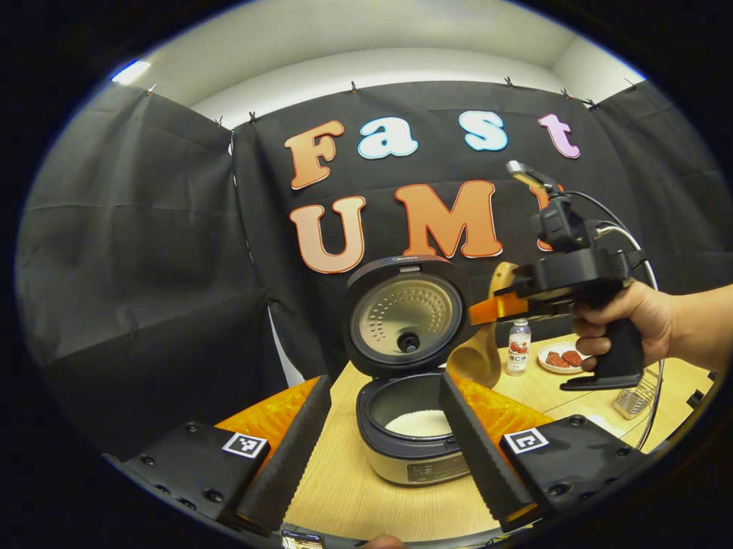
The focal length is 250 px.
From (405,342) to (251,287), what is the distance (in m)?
0.785

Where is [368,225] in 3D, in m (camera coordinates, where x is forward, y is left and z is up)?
(0.852, -0.006, 0.199)

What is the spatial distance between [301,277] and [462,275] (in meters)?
0.798

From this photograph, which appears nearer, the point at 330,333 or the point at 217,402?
the point at 217,402

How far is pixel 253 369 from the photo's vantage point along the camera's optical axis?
2.836 feet

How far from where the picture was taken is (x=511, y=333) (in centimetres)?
58.1

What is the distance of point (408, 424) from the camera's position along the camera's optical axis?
1.292ft

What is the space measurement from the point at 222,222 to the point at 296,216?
31.9cm

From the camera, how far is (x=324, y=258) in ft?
3.040

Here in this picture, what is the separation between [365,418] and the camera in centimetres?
32.5

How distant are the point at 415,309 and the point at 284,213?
0.773m

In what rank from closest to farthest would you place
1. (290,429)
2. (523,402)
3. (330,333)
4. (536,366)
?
(290,429), (523,402), (536,366), (330,333)

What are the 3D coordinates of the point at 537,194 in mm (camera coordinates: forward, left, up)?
(687, -621, 340)

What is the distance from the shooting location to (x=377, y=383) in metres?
0.427

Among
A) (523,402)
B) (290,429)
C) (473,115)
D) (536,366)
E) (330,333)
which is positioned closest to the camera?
(290,429)

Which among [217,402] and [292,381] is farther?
[292,381]

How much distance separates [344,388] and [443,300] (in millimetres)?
479

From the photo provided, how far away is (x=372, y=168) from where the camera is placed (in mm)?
813

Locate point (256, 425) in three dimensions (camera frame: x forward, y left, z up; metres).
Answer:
(0.081, 0.051, -0.076)

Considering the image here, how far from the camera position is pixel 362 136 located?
802 millimetres

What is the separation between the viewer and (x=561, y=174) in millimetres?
649

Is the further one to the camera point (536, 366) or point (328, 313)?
point (328, 313)

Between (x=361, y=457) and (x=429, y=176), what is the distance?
933 millimetres
